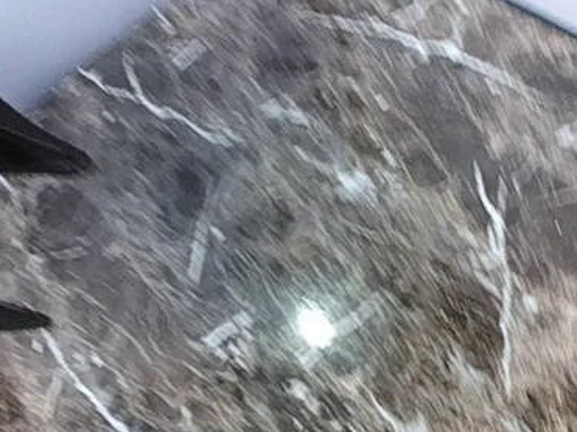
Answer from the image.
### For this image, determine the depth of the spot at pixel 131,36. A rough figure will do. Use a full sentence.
In camera coordinates, the spot at pixel 131,36 has a depth of 0.62 metres.

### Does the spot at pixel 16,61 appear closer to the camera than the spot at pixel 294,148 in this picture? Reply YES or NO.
NO

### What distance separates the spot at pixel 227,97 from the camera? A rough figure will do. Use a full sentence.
The distance from the camera to the spot at pixel 227,97 comes out to 0.50 metres.

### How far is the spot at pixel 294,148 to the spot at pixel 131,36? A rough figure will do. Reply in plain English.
Straight-line distance, the spot at pixel 294,148 to the spot at pixel 131,36: 0.31 metres.

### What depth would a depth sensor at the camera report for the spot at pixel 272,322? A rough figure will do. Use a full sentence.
The range from the camera to the spot at pixel 272,322 is 0.36 metres.

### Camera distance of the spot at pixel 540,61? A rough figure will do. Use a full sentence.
From where the picture was taken, the spot at pixel 540,61 is about 0.41 metres away.

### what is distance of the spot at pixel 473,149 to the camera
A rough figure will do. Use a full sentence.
From the viewpoint of this photo, the spot at pixel 473,149 is 0.39 metres away.

